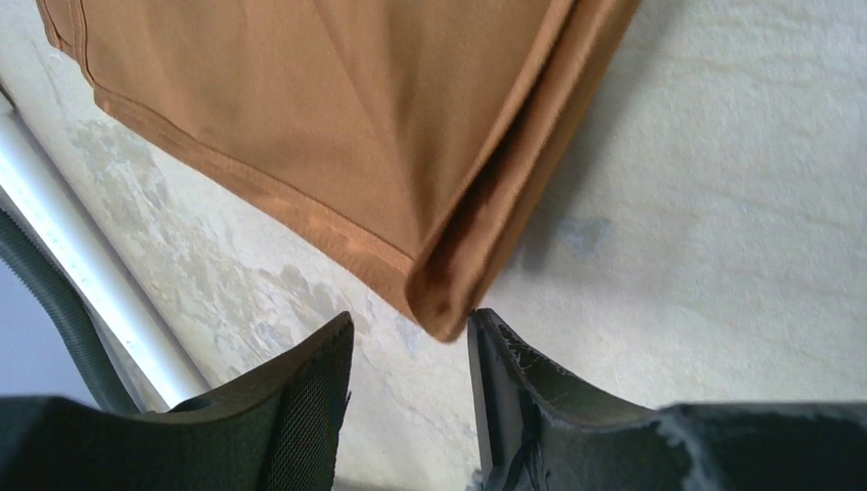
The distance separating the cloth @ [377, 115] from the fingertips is 0.07 meters.
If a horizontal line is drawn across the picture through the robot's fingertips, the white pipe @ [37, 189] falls above it.
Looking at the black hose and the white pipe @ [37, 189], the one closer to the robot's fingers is the white pipe.
